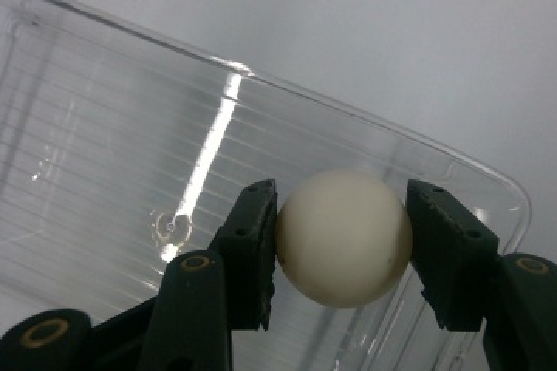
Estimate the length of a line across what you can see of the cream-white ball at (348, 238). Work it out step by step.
True size: about 3.4 cm
Opposite edges: (277, 238), (412, 238)
Apparent size = 412 - 277 = 135 px
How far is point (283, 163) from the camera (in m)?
0.184
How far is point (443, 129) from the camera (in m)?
0.178
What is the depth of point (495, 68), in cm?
17.4
